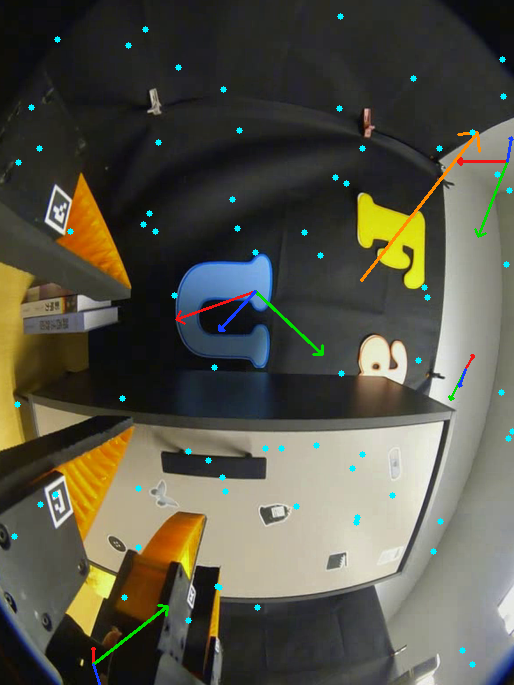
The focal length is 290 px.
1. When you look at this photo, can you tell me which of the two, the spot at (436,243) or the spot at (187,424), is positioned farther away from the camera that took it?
spot at (436,243)
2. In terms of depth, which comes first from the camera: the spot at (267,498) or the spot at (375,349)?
spot at (267,498)
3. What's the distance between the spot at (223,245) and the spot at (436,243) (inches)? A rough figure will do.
35
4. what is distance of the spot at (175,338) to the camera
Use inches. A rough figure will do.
31
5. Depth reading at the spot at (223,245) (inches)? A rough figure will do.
30
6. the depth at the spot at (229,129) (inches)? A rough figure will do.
27
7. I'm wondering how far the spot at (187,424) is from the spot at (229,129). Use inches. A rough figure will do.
33
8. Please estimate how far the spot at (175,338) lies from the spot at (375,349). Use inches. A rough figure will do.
29
